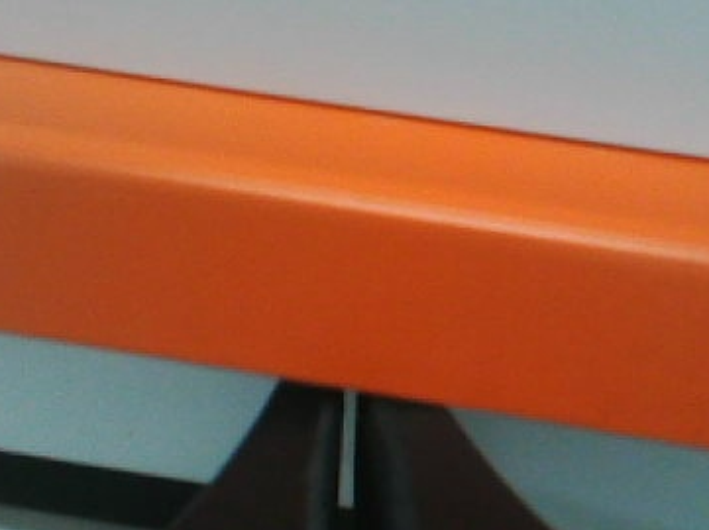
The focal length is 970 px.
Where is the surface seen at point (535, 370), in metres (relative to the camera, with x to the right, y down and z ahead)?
(0.017, 0.010, 0.092)

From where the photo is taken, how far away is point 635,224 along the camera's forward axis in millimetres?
92

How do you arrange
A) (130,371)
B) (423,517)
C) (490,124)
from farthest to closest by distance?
(130,371), (490,124), (423,517)

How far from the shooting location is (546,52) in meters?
0.097

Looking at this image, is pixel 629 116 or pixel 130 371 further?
pixel 130 371

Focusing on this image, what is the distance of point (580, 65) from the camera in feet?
0.319

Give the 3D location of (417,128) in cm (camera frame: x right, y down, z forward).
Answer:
(0.7, -1.5, 10.4)

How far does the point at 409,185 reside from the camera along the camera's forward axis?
0.095m

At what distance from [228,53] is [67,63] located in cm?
1.9

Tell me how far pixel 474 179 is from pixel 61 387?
3.02 inches

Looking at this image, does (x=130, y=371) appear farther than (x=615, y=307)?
Yes

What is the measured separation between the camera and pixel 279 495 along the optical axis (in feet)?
0.276

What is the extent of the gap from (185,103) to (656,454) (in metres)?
0.077

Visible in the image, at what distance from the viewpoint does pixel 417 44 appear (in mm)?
99

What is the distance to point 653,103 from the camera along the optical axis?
9.9cm

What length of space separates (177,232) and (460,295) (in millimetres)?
28

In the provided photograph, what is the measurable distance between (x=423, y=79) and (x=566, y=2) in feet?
0.055

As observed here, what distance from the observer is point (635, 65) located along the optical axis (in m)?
0.096

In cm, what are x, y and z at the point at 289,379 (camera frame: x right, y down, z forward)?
(-0.7, 1.2, 10.4)

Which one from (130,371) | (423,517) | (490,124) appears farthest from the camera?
(130,371)

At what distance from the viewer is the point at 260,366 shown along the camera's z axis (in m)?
0.098
